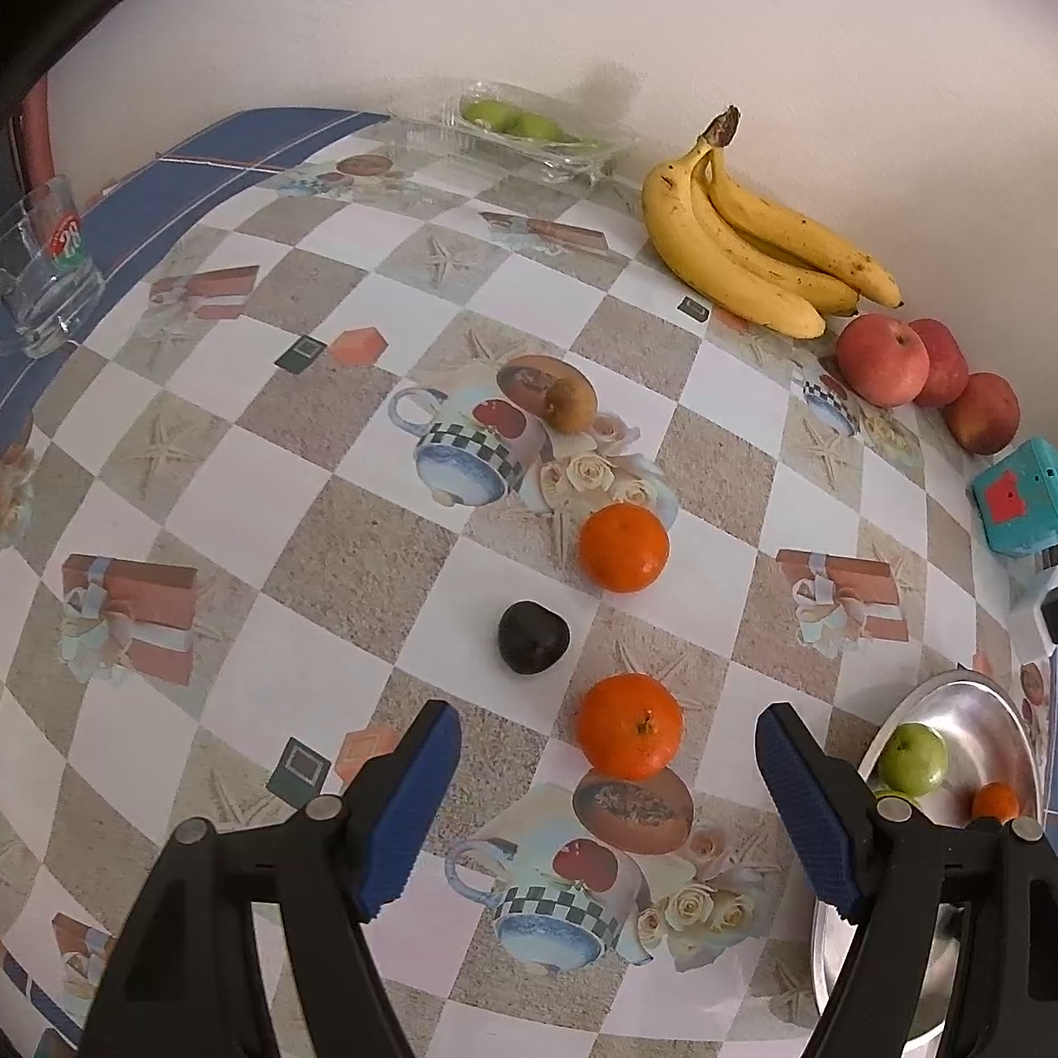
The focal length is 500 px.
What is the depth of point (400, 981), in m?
0.133
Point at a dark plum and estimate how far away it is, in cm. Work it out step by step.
Position in the image: (533, 637)
Edge pixels: (504, 611), (556, 663)
Span in the image = sqrt((556 - 504)**2 + (663 - 611)**2) = 74 px
Real span ~ 2.7 cm
Depth = focal length * real span / span in the image = 500 * 2.7 / 74 = 18.2 cm
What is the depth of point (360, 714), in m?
0.168
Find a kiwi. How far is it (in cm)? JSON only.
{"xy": [570, 404], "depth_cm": 21.8}
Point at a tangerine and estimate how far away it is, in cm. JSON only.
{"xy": [628, 725], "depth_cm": 16.7}
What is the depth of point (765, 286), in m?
0.286
